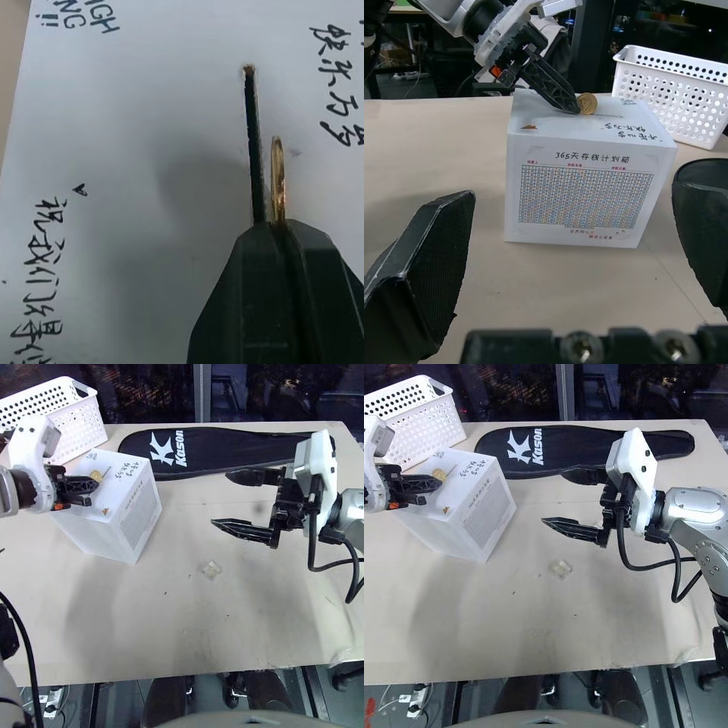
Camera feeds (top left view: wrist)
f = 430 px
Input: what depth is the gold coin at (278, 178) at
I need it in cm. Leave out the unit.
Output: 10.5
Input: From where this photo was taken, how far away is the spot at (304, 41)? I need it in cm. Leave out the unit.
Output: 13.1
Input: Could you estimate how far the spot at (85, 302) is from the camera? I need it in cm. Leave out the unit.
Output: 10.0
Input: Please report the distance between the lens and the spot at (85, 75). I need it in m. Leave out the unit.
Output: 0.127
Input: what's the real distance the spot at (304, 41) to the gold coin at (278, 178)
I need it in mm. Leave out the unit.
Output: 51
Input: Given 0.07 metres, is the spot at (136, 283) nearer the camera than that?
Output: no
